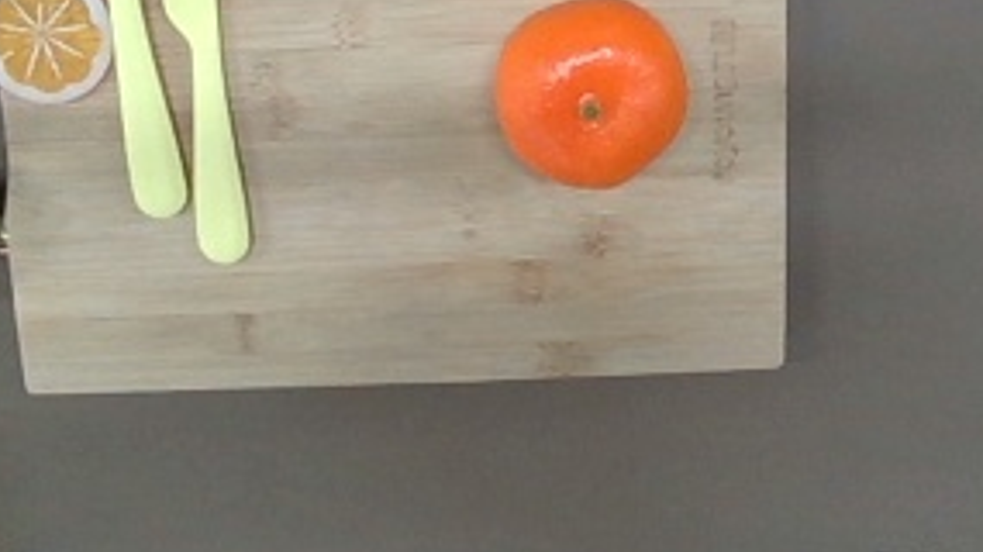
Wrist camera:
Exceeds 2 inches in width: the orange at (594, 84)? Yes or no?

Yes

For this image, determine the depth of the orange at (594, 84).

19.5 inches

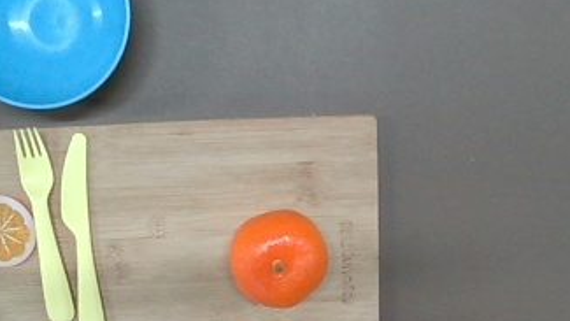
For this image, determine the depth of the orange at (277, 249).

19.5 inches

